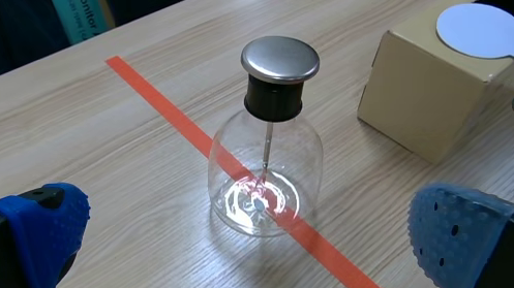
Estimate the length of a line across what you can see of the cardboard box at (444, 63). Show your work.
Real span ~ 10.1 cm
Edge pixels: (408, 19), (482, 108)
Span in the image = sqrt((482 - 408)**2 + (108 - 19)**2) = 116 px
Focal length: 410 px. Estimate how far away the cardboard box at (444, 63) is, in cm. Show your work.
Depth = focal length * real span / span in the image = 410 * 10.1 / 116 = 35.7 cm
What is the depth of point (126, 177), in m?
0.397
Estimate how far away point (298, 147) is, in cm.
29.6
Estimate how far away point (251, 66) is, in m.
0.246
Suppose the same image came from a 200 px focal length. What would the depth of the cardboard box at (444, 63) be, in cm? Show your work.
Depth = focal length * real span / span in the image = 200 * 10.1 / 116 = 17.4 cm
